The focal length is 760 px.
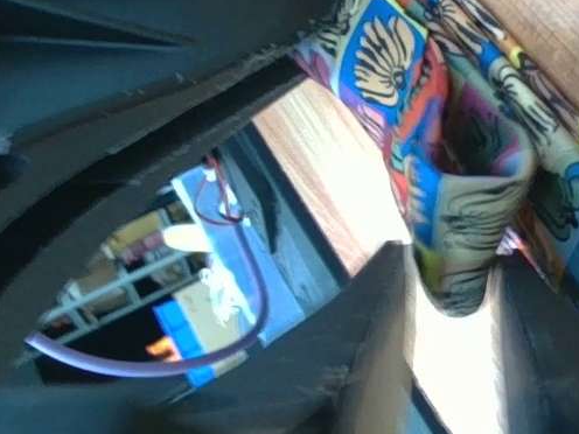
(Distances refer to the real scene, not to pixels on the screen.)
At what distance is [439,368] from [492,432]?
0.109 ft

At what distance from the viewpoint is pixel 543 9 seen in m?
0.120

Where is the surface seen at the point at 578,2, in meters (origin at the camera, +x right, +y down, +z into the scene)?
(0.045, -0.033, 0.110)

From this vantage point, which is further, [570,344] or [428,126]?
[428,126]

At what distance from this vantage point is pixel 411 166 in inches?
5.22

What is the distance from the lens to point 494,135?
13.1 centimetres

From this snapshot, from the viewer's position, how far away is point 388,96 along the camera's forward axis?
0.150m

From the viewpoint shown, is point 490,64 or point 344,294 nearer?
point 344,294

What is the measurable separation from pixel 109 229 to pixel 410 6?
0.082 m

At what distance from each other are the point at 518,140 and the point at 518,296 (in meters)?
0.032

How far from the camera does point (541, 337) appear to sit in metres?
0.090

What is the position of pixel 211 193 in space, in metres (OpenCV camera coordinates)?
(-0.050, -0.017, 0.539)

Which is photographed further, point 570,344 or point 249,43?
point 249,43

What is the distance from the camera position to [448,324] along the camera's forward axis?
249 mm

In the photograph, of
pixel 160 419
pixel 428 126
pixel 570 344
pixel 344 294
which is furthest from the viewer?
pixel 428 126

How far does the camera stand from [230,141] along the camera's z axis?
0.450 m

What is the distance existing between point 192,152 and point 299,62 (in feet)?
0.105

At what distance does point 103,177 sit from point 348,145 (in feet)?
0.365

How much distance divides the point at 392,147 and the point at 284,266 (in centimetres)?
33.3

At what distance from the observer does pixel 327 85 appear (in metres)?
0.173

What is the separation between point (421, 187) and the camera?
0.422 feet

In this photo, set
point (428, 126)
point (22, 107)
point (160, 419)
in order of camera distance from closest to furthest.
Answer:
point (160, 419), point (428, 126), point (22, 107)

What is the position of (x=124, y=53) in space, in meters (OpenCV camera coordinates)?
(-0.033, -0.034, 0.165)
